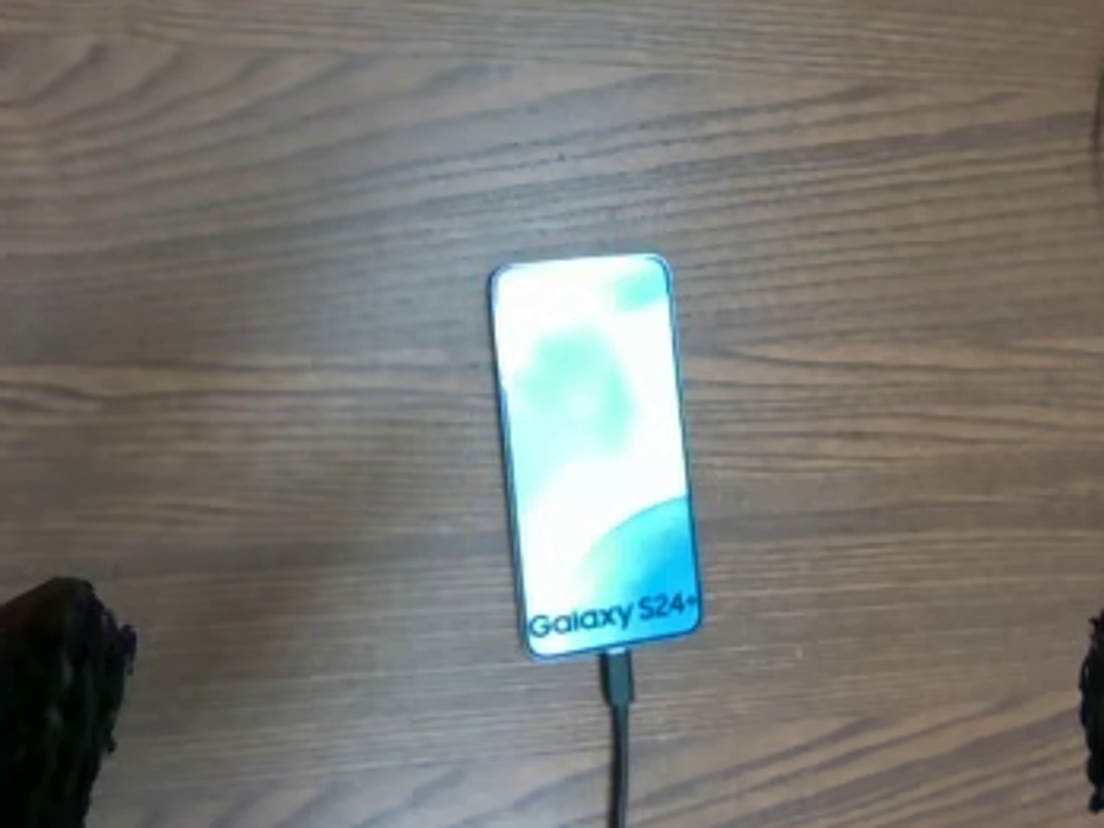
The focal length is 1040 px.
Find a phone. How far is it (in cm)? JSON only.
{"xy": [585, 315], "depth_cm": 42.4}
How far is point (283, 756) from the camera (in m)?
0.389
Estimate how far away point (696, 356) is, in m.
0.444
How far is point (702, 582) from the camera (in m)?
0.436
